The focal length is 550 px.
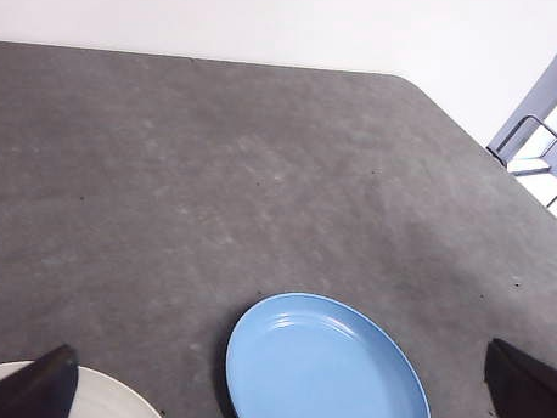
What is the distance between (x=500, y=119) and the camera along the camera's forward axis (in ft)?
5.46

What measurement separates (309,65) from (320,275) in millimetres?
541

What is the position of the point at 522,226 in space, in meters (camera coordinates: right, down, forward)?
(0.405, 0.030, 0.916)

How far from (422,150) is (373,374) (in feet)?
1.79

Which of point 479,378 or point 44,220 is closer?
point 44,220

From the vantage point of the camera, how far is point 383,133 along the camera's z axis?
3.174ft

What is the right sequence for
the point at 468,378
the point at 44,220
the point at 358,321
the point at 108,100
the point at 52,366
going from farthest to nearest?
the point at 108,100
the point at 468,378
the point at 358,321
the point at 44,220
the point at 52,366

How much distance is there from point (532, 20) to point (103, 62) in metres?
1.05

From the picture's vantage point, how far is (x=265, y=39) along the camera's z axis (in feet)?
3.08

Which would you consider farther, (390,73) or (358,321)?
(390,73)

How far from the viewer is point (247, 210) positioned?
657 millimetres

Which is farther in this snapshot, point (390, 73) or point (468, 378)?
point (390, 73)

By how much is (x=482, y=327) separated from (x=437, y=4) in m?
0.70

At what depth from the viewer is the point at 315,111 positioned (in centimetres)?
92.1

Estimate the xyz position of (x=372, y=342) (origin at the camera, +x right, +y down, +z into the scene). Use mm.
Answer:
(95, 135, 555)

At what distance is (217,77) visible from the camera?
2.843 feet

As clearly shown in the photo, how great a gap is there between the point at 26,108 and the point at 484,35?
103.5 centimetres

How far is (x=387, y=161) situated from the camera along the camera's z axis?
89.5cm

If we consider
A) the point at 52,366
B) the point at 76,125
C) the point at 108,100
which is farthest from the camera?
the point at 108,100

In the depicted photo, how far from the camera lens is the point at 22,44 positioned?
0.72 metres

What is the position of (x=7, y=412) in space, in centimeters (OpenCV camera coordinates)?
(-4.7, 3.5, 9.5)

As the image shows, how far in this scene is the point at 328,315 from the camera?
0.56 metres

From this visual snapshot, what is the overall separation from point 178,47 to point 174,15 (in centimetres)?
5.7
